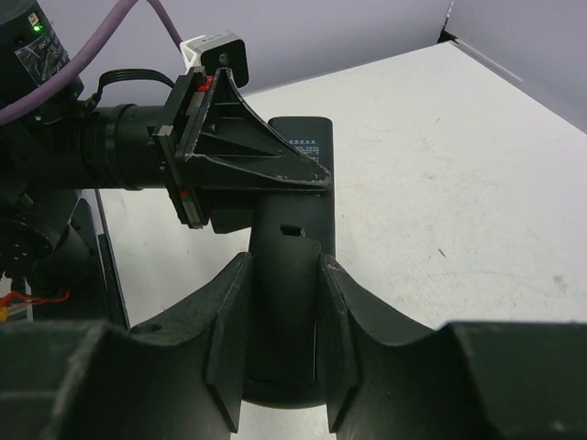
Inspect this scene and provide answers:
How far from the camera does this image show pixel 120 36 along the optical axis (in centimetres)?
51.6

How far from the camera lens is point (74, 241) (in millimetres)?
360

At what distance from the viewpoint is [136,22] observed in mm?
512

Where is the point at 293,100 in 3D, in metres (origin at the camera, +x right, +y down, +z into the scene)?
(0.003, -0.199, 0.606)

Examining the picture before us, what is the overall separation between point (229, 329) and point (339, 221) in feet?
1.194

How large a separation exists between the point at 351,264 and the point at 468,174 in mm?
231

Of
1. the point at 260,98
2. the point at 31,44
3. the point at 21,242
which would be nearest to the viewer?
the point at 31,44

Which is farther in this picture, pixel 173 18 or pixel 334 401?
pixel 173 18

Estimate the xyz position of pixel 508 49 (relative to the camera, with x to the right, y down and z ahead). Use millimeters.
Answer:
(419, -328, 689)

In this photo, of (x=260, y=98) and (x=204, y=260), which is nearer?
(x=204, y=260)

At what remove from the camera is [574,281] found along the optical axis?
1.315ft

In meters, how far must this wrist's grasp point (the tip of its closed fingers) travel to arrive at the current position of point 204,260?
0.281

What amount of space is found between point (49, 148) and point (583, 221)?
22.63 inches

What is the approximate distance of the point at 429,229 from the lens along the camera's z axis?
0.443 meters

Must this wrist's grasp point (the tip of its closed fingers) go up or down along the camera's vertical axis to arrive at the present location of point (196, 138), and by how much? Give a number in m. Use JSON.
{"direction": "up", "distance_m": 0.064}

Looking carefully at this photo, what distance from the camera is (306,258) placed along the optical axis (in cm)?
15.0

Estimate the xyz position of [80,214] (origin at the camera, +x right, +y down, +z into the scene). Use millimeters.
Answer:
(-259, -6, 439)

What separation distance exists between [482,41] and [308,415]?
77.7 centimetres

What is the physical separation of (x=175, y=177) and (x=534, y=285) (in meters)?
0.399

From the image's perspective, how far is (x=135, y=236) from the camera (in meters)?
0.430

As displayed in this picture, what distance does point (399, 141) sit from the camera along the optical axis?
0.545 metres

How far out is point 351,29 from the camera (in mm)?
683

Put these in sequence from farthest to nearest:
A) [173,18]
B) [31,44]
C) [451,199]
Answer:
[173,18] → [451,199] → [31,44]

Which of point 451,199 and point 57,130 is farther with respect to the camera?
point 451,199

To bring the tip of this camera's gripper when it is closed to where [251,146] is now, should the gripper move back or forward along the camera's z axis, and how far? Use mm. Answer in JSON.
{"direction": "forward", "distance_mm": 68}

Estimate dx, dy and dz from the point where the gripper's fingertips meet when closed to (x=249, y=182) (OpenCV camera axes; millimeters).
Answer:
(-20, -39, 54)

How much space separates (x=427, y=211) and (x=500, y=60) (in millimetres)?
461
